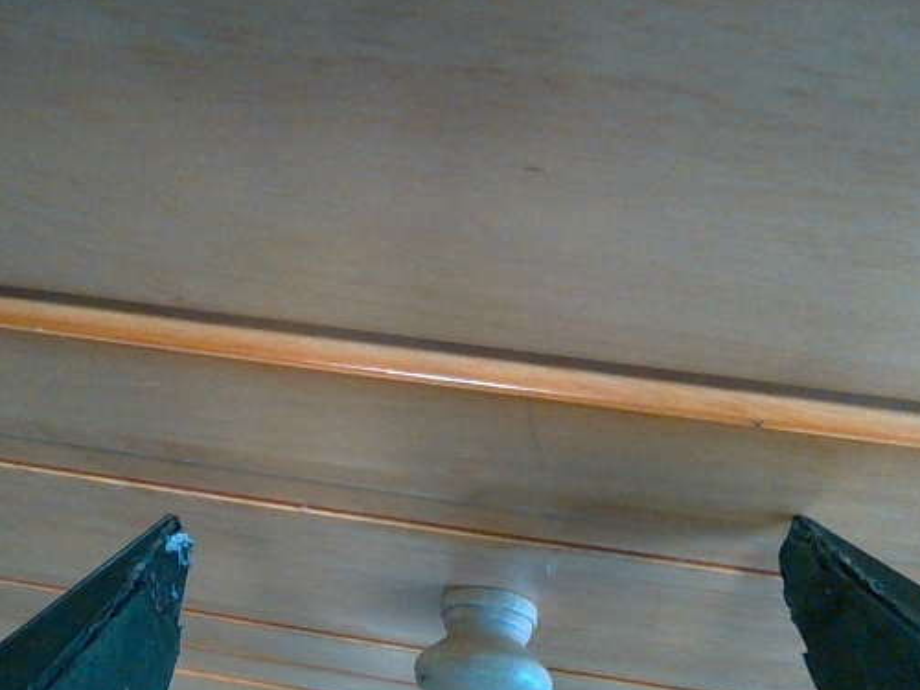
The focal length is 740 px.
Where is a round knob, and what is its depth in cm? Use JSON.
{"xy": [481, 672], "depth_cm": 12.3}
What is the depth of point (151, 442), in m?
0.107
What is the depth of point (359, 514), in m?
0.117
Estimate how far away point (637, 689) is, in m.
0.166
